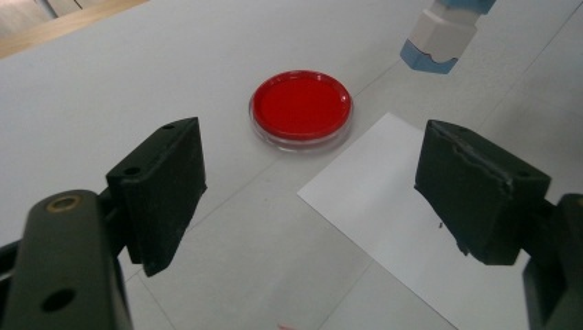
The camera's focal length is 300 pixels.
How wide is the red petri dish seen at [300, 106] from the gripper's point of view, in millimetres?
Roughly 75 millimetres.

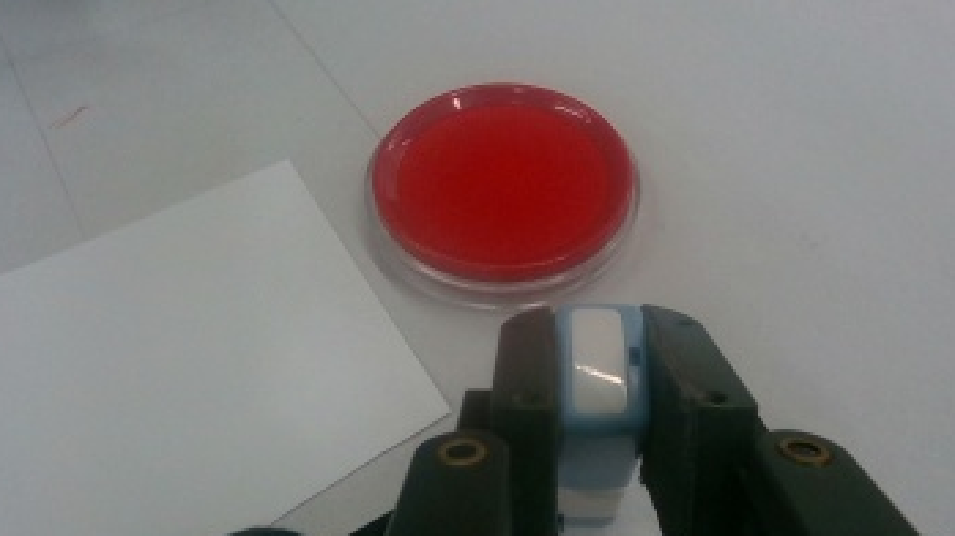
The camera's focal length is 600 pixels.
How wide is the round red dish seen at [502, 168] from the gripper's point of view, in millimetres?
Roughly 75 millimetres.

